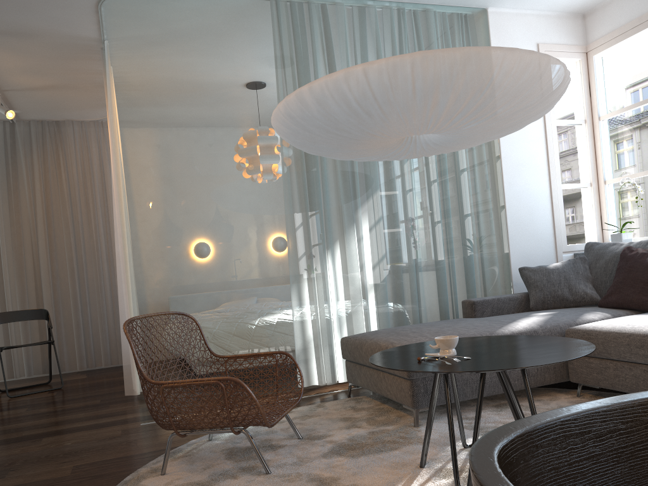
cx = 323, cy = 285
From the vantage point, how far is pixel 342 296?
396 centimetres

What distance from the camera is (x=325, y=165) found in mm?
3938

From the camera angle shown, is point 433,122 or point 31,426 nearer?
point 433,122

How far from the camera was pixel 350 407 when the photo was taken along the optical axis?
3424 millimetres

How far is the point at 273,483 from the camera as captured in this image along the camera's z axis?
2.25 meters

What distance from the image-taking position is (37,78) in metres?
4.90

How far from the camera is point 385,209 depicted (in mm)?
4083

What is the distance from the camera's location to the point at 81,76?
4.96 metres

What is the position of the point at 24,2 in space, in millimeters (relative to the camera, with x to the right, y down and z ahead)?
(-1952, -1847, 3653)

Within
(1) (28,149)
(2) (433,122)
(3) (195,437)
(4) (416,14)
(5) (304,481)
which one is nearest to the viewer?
(5) (304,481)

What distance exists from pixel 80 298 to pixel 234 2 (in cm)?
380

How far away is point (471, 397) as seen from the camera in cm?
297

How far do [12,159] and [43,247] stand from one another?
3.20 feet

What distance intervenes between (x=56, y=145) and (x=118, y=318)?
2.00 meters

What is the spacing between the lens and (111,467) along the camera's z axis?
2705 mm

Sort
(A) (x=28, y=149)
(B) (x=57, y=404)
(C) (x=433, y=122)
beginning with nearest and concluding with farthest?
(C) (x=433, y=122) → (B) (x=57, y=404) → (A) (x=28, y=149)

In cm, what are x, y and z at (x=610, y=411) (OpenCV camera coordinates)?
(28, 12, 55)

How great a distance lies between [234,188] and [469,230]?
1.83 m

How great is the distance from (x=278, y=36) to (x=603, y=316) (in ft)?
9.12

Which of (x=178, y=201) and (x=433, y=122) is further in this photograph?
(x=178, y=201)

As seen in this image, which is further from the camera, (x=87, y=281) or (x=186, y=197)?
(x=87, y=281)

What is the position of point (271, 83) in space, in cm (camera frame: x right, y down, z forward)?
(-36, -138, 382)

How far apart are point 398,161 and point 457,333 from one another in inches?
62.2
